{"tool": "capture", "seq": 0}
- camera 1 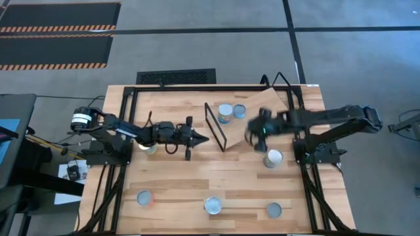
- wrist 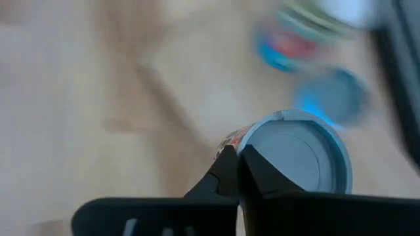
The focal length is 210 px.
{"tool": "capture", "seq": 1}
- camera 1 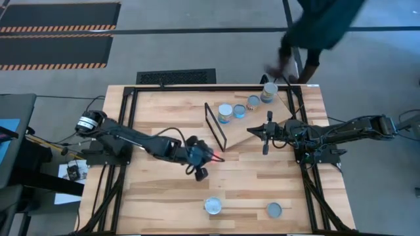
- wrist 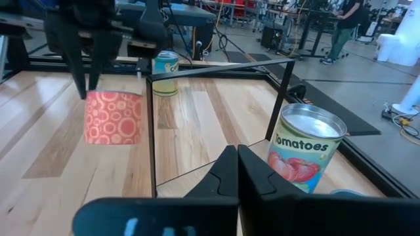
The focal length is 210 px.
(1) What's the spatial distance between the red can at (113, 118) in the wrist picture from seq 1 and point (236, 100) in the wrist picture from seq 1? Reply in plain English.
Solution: Somewhere around 38.7 centimetres.
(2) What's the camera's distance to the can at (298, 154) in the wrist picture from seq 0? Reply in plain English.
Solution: Around 11.2 centimetres.
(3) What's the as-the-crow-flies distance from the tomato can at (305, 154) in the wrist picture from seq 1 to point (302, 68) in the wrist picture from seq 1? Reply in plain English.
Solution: About 442.2 centimetres apart.
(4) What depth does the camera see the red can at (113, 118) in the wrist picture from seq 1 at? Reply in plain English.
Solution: It's roughly 22.8 centimetres from the lens.
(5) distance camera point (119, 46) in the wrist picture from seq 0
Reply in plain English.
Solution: Approximately 25.6 centimetres.
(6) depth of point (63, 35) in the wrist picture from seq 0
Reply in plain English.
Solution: It's roughly 24.7 centimetres from the lens.
